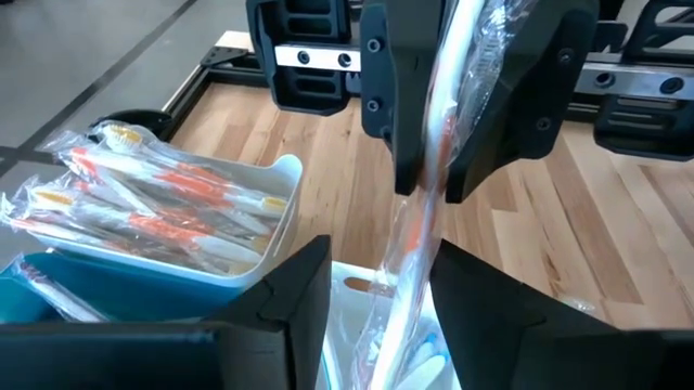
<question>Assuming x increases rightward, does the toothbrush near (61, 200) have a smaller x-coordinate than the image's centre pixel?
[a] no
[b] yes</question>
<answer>b</answer>
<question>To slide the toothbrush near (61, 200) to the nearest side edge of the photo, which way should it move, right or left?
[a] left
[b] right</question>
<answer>a</answer>
